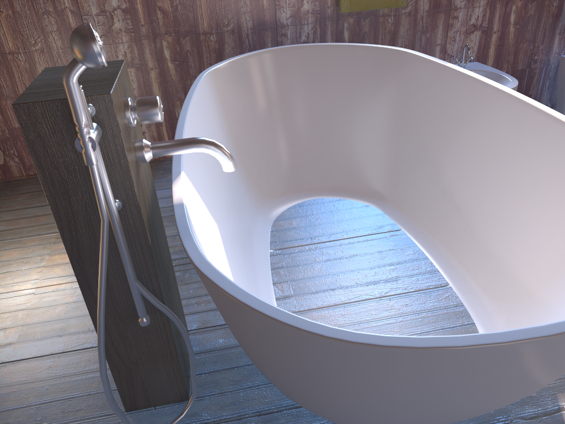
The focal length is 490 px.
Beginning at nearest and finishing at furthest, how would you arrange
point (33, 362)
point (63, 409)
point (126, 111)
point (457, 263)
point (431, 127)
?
1. point (126, 111)
2. point (63, 409)
3. point (33, 362)
4. point (457, 263)
5. point (431, 127)

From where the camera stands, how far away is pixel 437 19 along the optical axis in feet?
9.17

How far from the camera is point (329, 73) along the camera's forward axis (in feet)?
7.96

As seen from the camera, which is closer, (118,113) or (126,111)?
(118,113)

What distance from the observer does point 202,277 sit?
3.20ft

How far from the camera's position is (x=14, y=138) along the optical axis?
2761 millimetres

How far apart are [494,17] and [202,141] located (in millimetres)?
2386

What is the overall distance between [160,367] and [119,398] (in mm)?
233

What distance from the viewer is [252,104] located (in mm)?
2358

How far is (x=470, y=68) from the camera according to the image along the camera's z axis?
9.40 feet

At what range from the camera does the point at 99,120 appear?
996 millimetres

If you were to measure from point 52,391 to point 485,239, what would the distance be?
1.55 metres

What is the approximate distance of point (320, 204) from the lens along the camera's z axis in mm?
2386

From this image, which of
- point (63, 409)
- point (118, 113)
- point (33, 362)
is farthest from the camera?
point (33, 362)

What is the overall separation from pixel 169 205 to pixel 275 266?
2.50 ft

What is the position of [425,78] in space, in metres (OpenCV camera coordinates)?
(0.62, -0.58, 2.11)

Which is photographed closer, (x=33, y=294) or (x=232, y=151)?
(x=33, y=294)

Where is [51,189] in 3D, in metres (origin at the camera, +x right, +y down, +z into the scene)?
(-0.50, -0.05, 1.06)

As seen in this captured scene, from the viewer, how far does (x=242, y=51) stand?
2.71 metres

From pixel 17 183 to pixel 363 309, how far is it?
2137 mm

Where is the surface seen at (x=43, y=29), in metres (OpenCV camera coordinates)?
(-1.22, -0.93, 2.50)

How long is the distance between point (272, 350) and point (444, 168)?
1334 mm

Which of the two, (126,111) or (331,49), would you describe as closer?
(126,111)
